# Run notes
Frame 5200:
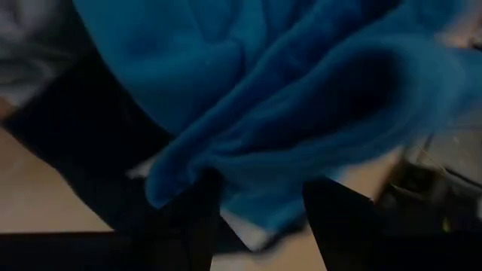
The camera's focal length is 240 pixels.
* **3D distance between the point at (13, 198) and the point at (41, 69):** 2.7 inches.
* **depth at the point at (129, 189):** 4.9 inches.
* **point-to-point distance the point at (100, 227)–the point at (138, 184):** 2.1 inches.
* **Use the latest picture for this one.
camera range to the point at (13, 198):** 5.0 inches.
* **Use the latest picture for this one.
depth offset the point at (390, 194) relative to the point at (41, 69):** 7.8 inches.
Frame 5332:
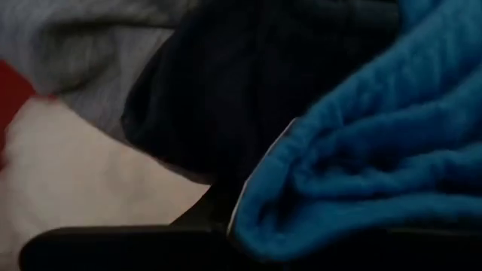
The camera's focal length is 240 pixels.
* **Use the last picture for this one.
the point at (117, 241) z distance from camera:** 1.4 inches.
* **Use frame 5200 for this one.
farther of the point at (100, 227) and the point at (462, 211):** The point at (462, 211).
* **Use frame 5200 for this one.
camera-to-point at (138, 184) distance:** 4.9 inches.
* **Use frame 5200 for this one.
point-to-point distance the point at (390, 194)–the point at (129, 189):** 12.5 inches.
